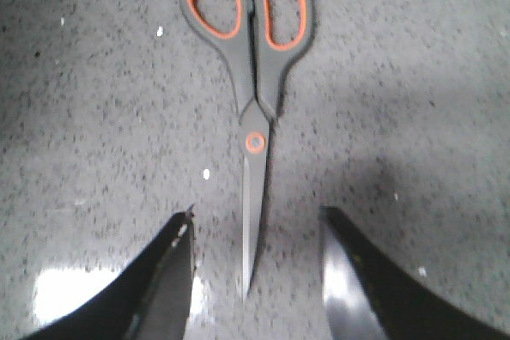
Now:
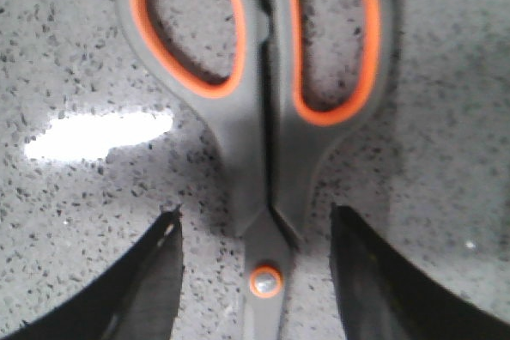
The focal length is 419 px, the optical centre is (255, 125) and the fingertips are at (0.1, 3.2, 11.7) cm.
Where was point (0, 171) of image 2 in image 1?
[107, 90]
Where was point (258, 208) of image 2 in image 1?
[250, 98]
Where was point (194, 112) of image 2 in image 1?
[215, 47]
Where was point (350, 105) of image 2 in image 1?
[295, 41]
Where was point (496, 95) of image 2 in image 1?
[373, 41]
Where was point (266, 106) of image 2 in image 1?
[252, 47]
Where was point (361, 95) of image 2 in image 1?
[300, 36]
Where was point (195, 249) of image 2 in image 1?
[214, 135]
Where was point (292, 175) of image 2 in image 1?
[267, 77]
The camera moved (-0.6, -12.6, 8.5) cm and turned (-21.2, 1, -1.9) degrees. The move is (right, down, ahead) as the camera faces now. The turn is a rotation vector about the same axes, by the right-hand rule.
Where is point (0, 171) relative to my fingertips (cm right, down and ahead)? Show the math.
In image 1: (107, 90)
Lens distortion: small
With the camera's turn undone = (107, 90) rotated by (21.2, -1, 1.9) degrees = (86, -86)
Shift in y = -86 - 171 = -257 px
Pixels from centre = -86 - 125 = -211 px
Depth = (focal length × move down - pixels from centre × move ahead) / shift = (419 × (-12.6) - (-211) × 8.5) / (-257) = (-5279.4 - (-1793.5)) / (-257) = -3485.9 / (-257) = 13.6 cm
Right of the camera = (x - centre x) × depth / focal length = (0 - 255) × 13.6 / 419 = -8.3 cm
Down from the camera = (y - centre y) × depth / focal length = (171 - 125) × 13.6 / 419 = 1.5 cm
Offset = (right, down, depth) - fingertips = (-8.3, 1.5, 13.6) - (0.1, 3.2, 11.7) = (-8.4, -1.7, 1.9) cm
Between the fingers? no
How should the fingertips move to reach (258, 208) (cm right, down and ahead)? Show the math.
In image 1: (250, 98)
Lens distortion: small
With the camera's turn undone = (250, 98) rotated by (21.2, -1, 1.9) degrees = (245, -70)
Shift in y = -70 - 208 = -278 px
Pixels from centre = -70 - 125 = -195 px
Depth = (focal length × move down - pixels from centre × move ahead) / shift = (419 × (-12.6) - (-195) × 8.5) / (-278) = (-5279.4 - (-1657.5)) / (-278) = -3621.9 / (-278) = 13.0 cm
Right of the camera = (x - centre x) × depth / focal length = (258 - 255) × 13.0 / 419 = 0.1 cm
Down from the camera = (y - centre y) × depth / focal length = (208 - 125) × 13.0 / 419 = 2.6 cm
Offset = (right, down, depth) - fingertips = (0.1, 2.6, 13.0) - (0.1, 3.2, 11.7) = (0.0, -0.6, 1.3) cm
Between the fingers? maybe
